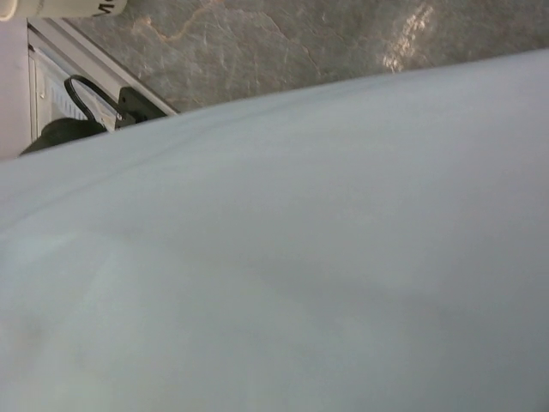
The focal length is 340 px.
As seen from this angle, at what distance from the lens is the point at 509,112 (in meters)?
0.188

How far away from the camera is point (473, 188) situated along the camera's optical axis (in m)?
0.177

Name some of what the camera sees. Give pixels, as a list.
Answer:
- black looped cable (93,96)

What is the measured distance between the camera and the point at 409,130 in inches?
7.82

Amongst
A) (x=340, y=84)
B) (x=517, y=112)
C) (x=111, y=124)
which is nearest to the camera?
(x=517, y=112)

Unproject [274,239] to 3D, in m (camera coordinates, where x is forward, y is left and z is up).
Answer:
(0.182, -0.001, -0.017)

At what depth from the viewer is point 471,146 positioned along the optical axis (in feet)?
0.612

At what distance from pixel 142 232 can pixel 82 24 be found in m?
0.348

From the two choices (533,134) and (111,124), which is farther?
(111,124)

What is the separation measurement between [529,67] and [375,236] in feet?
0.458

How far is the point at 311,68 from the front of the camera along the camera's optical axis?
26.6 centimetres

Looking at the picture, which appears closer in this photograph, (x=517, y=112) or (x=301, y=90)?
(x=517, y=112)

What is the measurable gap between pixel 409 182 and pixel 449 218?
0.028 meters

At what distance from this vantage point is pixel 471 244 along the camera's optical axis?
0.537 feet

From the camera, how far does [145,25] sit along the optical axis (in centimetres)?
34.8

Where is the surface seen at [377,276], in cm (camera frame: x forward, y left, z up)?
(16.5, -5.2, -3.5)

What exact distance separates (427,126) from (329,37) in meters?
0.108

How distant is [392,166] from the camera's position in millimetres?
191
